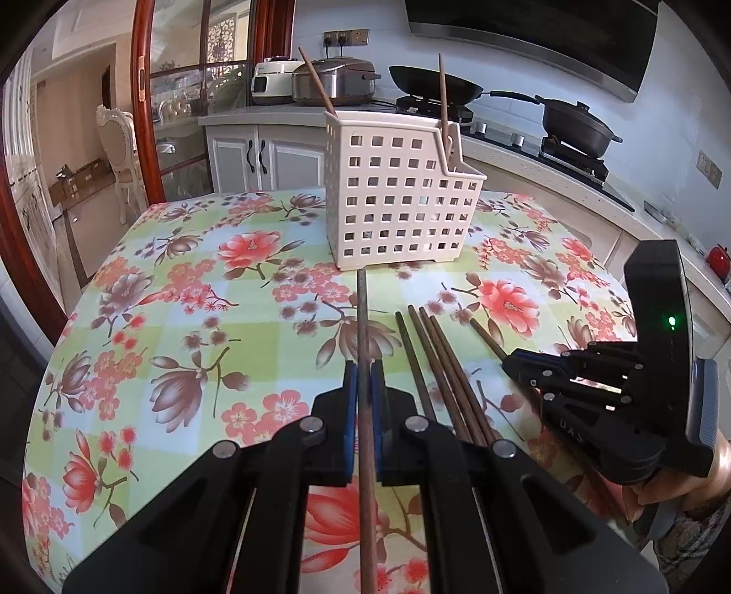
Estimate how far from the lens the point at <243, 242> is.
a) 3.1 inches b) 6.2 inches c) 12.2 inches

c)

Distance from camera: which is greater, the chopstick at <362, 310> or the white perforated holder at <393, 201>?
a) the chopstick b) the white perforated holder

b)

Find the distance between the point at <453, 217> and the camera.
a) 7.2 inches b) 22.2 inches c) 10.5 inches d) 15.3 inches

c)

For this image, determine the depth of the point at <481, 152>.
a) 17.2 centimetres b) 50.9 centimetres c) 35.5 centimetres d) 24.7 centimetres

b)

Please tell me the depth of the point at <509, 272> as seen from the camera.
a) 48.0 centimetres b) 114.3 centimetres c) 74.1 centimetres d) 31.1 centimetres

d)

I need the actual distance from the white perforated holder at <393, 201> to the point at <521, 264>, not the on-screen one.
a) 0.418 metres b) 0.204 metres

b)

